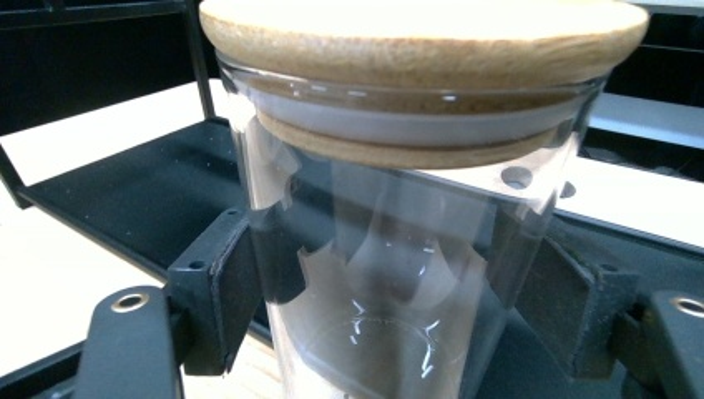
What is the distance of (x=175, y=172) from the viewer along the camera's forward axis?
0.32m

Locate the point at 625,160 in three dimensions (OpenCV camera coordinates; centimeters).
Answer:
(135.1, -19.1, 176.7)

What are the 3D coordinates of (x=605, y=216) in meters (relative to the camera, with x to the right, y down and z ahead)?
(0.214, 0.015, 0.302)

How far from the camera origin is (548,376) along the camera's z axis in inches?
6.61

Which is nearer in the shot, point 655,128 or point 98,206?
point 98,206

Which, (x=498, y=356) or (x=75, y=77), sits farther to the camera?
(x=75, y=77)

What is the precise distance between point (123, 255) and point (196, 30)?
25.0 centimetres

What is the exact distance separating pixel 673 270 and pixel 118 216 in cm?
38.1

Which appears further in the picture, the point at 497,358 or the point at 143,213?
the point at 143,213

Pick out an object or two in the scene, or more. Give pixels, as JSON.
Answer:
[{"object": "wooden lid", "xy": [424, 39]}, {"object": "glass jar", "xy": [399, 275]}]

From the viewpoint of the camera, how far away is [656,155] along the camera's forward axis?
1.70 meters

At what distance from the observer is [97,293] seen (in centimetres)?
22.0

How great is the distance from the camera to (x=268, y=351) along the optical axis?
0.19 m

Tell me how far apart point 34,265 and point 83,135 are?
23.3 cm

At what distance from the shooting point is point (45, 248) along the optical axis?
25.3 cm

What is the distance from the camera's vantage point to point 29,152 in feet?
1.24

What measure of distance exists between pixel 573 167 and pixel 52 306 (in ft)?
1.50

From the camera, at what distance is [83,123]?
0.45 metres
